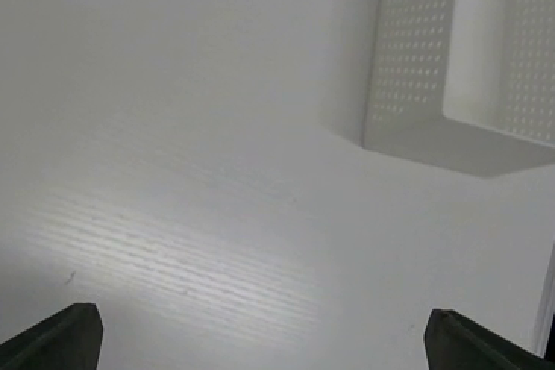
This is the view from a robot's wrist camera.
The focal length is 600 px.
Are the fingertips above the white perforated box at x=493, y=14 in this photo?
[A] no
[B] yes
A
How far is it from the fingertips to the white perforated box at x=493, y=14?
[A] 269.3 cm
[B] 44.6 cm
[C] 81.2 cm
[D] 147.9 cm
B
